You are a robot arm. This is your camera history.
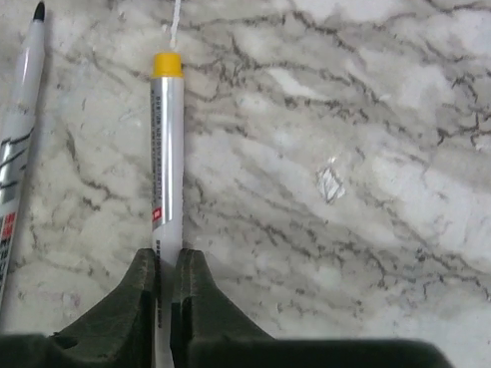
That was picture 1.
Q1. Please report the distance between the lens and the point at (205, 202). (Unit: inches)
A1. 5.9 inches

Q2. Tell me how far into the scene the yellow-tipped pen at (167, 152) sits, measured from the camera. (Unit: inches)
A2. 5.5 inches

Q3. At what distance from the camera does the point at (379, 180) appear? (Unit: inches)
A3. 6.2 inches

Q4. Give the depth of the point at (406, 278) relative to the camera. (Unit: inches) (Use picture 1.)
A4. 6.4 inches

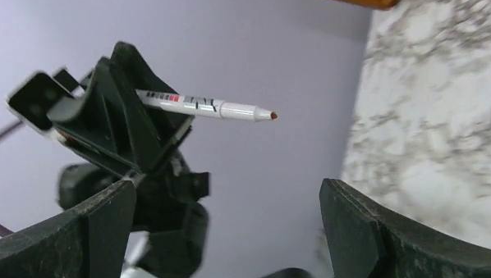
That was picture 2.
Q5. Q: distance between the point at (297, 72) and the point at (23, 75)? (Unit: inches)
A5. 21.1 inches

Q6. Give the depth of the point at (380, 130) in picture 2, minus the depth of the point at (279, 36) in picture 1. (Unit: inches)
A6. 15.7 inches

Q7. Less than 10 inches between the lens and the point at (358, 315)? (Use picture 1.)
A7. Yes

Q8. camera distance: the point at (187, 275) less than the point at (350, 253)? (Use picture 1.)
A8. Yes

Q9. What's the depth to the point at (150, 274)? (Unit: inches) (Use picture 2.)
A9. 14.6 inches

